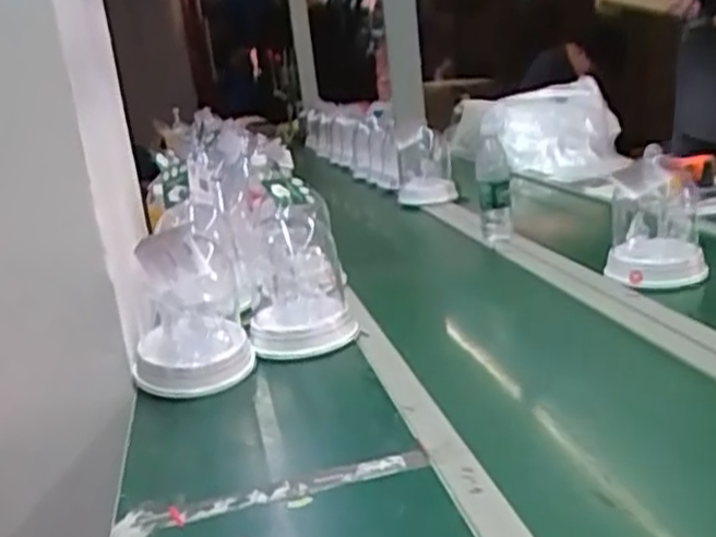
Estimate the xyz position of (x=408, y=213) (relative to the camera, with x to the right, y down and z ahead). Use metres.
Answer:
(0.128, -0.139, 1.983)

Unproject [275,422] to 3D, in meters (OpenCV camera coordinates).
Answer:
(-0.097, 0.182, 0.935)

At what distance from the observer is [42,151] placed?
922mm

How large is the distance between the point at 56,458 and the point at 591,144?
1828 mm

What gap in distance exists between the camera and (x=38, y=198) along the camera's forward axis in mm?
929

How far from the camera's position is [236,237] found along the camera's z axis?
1.36 m

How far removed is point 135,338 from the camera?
1018 mm

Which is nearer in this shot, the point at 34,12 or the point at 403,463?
the point at 403,463

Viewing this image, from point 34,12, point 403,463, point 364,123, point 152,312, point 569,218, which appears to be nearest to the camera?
point 403,463

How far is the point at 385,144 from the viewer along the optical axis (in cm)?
228.5

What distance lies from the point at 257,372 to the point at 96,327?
210 millimetres

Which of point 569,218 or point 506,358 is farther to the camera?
point 569,218

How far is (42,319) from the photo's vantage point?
37.63 inches

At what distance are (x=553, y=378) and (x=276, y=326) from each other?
2.186 feet

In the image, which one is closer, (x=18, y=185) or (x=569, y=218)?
(x=18, y=185)

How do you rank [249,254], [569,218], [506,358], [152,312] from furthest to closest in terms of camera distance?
[569,218]
[506,358]
[249,254]
[152,312]

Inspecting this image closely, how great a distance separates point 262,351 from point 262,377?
53 millimetres

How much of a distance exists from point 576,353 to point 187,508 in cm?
83.5

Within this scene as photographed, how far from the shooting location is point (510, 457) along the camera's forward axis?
5.350ft

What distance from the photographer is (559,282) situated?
50.73 inches

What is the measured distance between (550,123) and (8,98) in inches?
66.80

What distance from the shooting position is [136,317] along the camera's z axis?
1016 millimetres

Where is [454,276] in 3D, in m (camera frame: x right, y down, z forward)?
(0.180, 0.015, 1.462)
